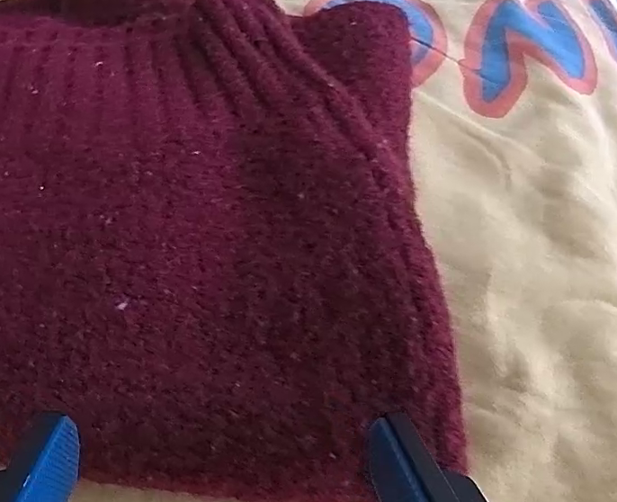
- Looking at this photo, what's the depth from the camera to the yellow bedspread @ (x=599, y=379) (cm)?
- Approx. 17.2 cm.
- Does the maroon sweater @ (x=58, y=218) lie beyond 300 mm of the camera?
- No.
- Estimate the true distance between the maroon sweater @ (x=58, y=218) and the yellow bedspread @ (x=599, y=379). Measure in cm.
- Approx. 19.3 cm.
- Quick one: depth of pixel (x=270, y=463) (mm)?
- Approx. 140 mm.
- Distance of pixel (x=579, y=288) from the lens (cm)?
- Approx. 19.5 cm.
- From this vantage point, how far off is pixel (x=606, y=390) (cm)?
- Approx. 17.0 cm.
